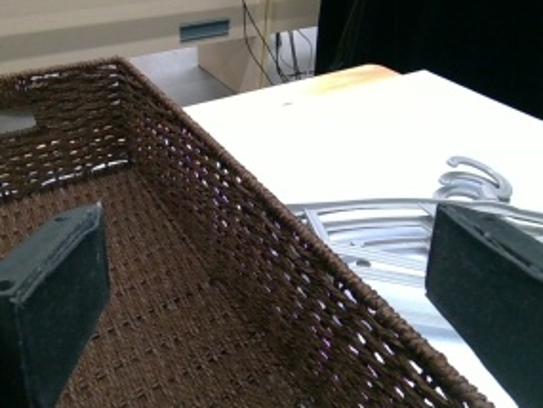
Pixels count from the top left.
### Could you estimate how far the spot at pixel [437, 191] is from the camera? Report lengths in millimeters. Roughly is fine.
Its depth is about 438 millimeters.

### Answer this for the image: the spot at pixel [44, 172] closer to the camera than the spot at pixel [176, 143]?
No.

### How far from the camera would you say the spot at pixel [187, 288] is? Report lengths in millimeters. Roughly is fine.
About 306 millimeters.

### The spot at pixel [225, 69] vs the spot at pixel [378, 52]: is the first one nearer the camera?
No.

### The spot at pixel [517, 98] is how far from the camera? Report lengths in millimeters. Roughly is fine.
Close to 1189 millimeters.

